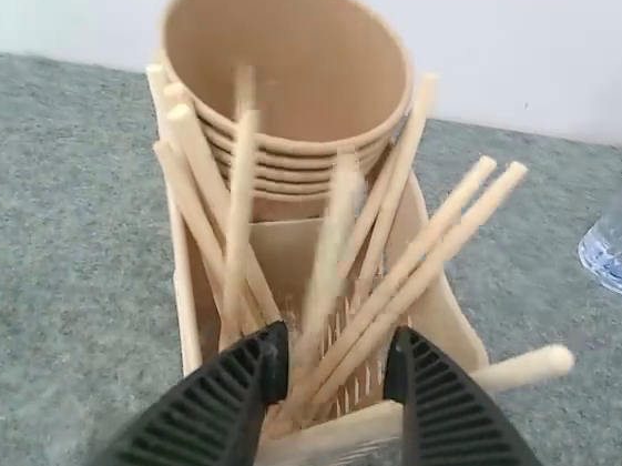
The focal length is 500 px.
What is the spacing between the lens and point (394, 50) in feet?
0.560

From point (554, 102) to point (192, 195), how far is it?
1.476 feet

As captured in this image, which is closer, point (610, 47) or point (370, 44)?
point (370, 44)

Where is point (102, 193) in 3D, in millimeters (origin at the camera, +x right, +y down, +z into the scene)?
(-134, -25, 329)

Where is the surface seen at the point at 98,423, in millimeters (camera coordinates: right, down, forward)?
(-103, 93, 247)

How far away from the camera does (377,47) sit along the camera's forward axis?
0.176 m

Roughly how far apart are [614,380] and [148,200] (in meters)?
0.326

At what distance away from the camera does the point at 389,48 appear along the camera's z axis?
0.173m

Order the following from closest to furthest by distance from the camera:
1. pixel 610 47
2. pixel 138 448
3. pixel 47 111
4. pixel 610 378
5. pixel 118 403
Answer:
1. pixel 138 448
2. pixel 118 403
3. pixel 610 378
4. pixel 47 111
5. pixel 610 47

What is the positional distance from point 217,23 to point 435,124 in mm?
308

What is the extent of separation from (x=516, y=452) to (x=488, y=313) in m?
0.263

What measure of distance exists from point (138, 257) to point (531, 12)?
14.45 inches

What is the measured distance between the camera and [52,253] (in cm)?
29.8

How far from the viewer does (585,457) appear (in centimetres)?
28.2

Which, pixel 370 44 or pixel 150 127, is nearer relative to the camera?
pixel 370 44

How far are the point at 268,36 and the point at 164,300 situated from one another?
0.553 ft

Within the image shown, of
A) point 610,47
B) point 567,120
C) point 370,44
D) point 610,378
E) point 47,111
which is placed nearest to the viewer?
point 370,44

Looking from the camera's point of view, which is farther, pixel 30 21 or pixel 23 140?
pixel 30 21

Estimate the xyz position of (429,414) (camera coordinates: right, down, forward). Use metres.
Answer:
(0.022, 0.034, 0.093)

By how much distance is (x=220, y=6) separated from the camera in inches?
6.76

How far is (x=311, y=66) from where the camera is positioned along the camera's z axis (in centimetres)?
19.3

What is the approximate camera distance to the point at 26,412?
0.801 ft

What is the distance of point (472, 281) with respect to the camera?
34.5 centimetres
